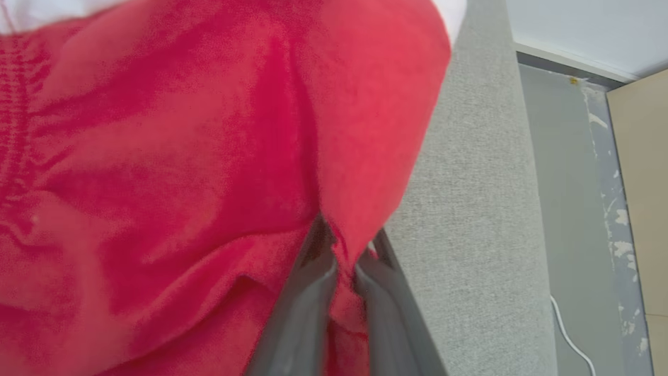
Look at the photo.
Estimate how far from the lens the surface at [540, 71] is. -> Roughly 75.5 centimeters
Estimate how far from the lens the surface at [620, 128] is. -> Roughly 80.0 centimeters
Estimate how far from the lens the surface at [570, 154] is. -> Roughly 73.7 centimeters
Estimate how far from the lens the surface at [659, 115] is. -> Roughly 70.7 centimeters
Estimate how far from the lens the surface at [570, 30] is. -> Roughly 61.7 centimeters
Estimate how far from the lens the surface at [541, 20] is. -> Roughly 59.6 centimeters
